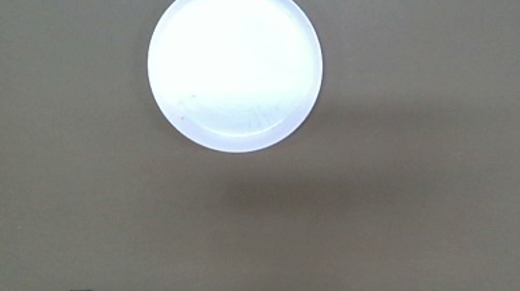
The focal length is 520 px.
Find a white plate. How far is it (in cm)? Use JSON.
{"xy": [234, 48], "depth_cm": 55.6}
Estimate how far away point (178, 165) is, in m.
0.590
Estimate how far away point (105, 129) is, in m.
0.581
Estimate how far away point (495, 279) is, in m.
0.617
